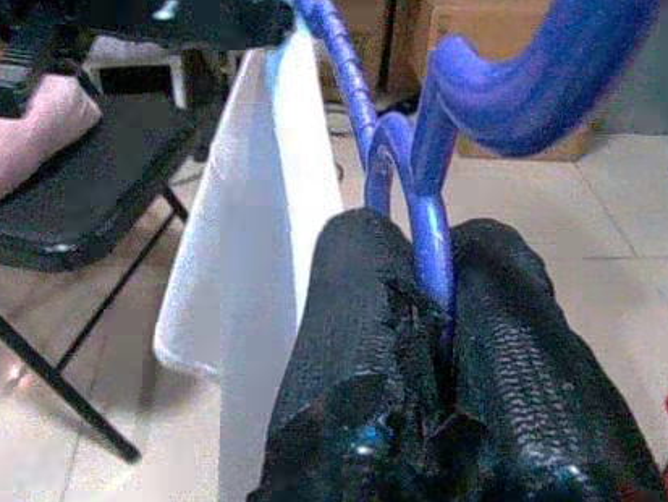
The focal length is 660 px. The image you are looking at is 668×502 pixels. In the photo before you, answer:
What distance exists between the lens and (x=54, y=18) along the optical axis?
0.21 m

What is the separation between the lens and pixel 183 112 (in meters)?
0.99

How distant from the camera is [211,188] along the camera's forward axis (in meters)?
0.27

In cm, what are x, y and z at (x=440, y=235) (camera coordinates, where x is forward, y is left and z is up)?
(8.3, -1.4, 0.2)

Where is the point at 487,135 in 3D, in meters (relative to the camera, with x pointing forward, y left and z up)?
(0.064, -0.015, 0.012)

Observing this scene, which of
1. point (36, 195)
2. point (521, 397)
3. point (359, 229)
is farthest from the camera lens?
point (36, 195)

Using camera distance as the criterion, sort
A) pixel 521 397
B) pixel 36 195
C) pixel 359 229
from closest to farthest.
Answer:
pixel 521 397 → pixel 359 229 → pixel 36 195

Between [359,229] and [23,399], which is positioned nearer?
[359,229]

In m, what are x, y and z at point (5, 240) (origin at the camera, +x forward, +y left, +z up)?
(0.804, 0.388, 0.014)

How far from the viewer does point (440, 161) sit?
0.09 meters

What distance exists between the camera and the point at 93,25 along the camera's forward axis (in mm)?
214

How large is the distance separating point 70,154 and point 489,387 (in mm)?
946

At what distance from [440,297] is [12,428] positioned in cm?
106.8

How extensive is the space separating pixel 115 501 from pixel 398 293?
0.96 metres

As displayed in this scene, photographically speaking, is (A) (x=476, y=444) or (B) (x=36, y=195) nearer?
(A) (x=476, y=444)

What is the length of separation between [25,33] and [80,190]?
0.71 m

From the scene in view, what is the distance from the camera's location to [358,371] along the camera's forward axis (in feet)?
0.21

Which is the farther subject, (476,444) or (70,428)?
(70,428)

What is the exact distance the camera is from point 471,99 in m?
0.06

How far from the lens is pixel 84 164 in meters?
0.91

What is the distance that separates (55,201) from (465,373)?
87.4cm

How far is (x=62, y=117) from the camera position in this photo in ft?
2.95
